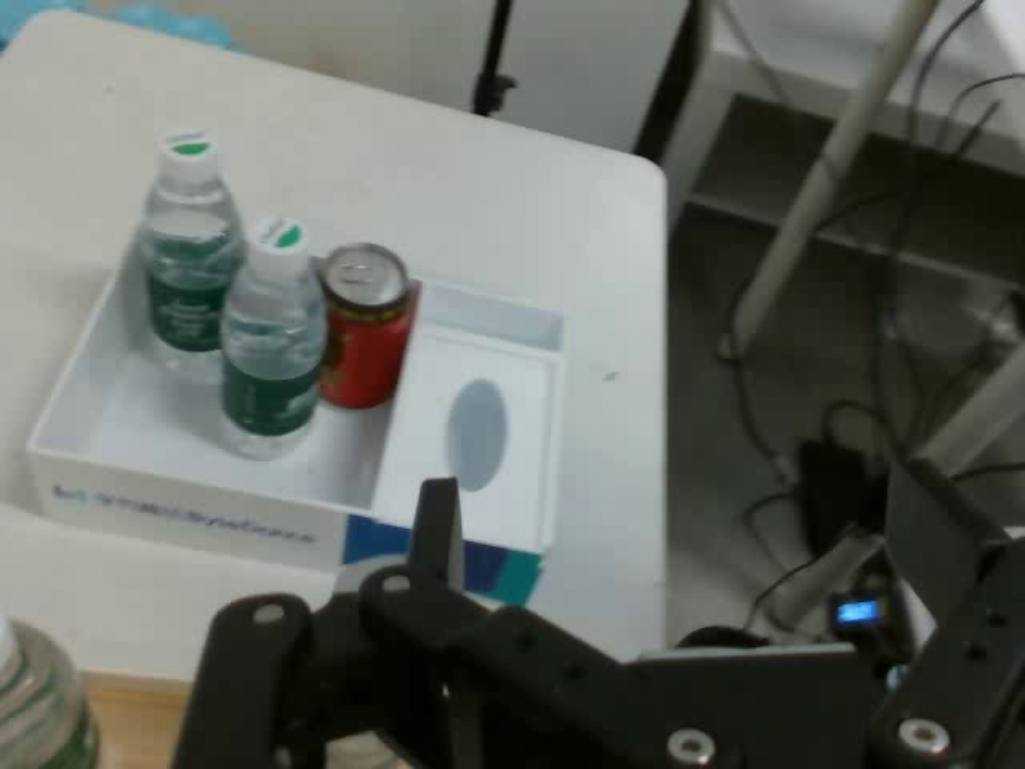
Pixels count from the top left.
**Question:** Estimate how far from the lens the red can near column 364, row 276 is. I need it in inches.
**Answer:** 24.0 in

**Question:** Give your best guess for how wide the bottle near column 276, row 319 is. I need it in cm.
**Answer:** 5.8 cm

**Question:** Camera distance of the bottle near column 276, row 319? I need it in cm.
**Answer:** 53.8 cm

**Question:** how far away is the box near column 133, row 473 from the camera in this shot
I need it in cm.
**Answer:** 53.8 cm

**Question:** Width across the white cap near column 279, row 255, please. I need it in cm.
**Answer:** 2.8 cm

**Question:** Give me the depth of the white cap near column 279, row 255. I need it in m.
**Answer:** 0.508 m

